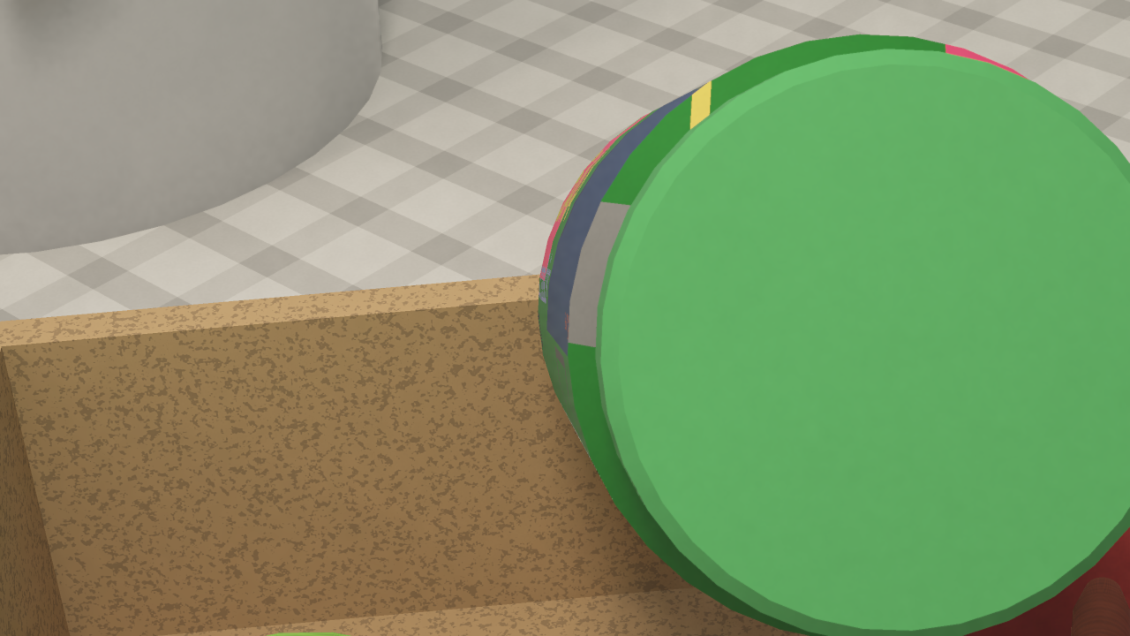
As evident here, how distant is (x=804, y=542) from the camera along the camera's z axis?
0.917 feet

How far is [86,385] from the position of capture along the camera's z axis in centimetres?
42.8

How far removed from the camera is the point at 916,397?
0.917ft

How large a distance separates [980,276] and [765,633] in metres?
0.185

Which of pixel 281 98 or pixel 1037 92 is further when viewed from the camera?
pixel 281 98

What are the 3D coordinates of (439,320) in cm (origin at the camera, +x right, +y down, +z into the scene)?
(-2.3, 0.0, 42.5)

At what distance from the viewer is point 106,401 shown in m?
0.430

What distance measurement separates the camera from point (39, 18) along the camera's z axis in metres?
0.563

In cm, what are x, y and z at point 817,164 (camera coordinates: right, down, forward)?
(3.1, -1.9, 27.7)

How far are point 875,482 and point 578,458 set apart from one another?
0.554 feet

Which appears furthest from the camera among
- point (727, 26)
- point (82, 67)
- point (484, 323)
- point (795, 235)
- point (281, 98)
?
point (727, 26)

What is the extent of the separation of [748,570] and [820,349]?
2.8 cm

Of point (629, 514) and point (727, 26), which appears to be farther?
point (727, 26)

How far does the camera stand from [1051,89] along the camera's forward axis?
637 mm

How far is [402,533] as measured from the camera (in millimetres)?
452

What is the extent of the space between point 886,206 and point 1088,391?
0.111 feet

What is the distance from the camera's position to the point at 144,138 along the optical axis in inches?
23.22
